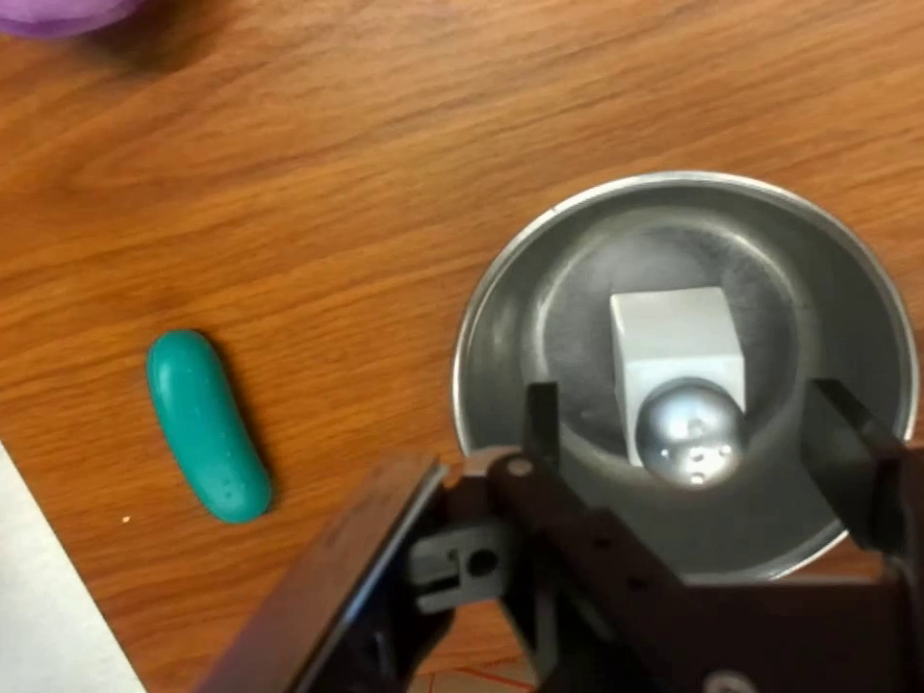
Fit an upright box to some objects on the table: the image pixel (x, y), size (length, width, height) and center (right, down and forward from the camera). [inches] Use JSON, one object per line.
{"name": "teal oblong object", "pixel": [202, 425], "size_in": [2.7, 0.8, 1.0], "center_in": [-3.3, 1.1, 10.3]}

